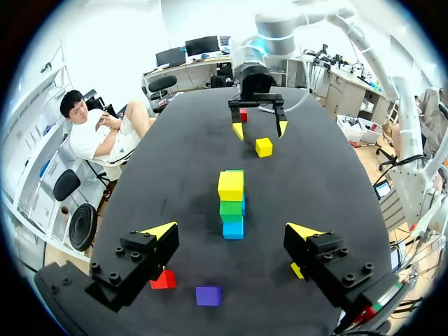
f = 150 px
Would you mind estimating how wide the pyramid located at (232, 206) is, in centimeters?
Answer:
It's about 3.5 centimeters across.
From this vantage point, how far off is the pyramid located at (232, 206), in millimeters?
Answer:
199 millimeters from the camera.
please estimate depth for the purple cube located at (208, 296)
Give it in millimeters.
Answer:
About 144 millimeters.
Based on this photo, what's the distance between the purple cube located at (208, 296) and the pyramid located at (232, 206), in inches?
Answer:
That's roughly 5.3 inches.
